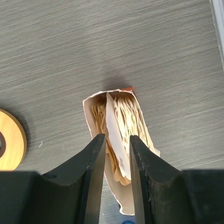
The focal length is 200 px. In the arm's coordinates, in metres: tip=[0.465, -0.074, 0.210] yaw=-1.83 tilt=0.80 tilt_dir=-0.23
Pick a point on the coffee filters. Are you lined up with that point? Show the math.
Coffee filters: at (124, 122)
Where the gripper would land if it went straight down: (118, 128)
Gap right in the image ~ 0.006 m
Gap up in the image ~ 0.006 m
Image right, in the arm's axes = (cos(yaw), sin(yaw)) = (cos(-1.83), sin(-1.83)) = (-0.256, -0.967)
Image up, in the arm's axes = (-sin(yaw), cos(yaw)) = (0.967, -0.256)
Move = gap right * image right + gap up * image up = 0.006 * (-0.256, -0.967) + 0.006 * (0.967, -0.256) = (0.004, -0.007) m
New position = tip + move = (0.465, -0.074) + (0.004, -0.007) = (0.469, -0.081) m
Length of the move = sqrt(0.004**2 + (-0.007)**2) = 0.008 m
Lined up (within 0.02 m)? 0.008 < 0.02, so yes
